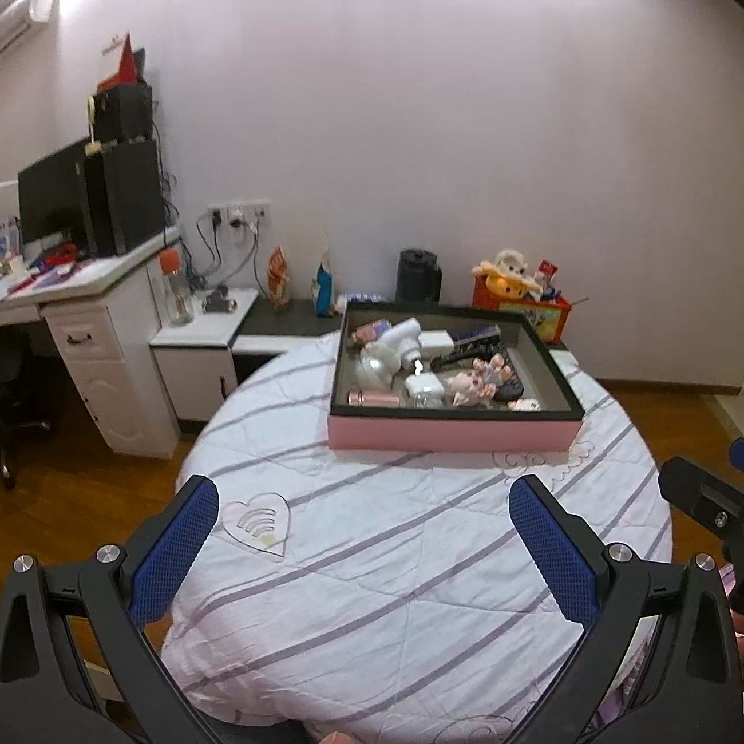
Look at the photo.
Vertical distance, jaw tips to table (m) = 0.175
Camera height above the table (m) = 0.282
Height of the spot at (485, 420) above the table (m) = 0.046
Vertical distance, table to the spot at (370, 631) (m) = 0.000
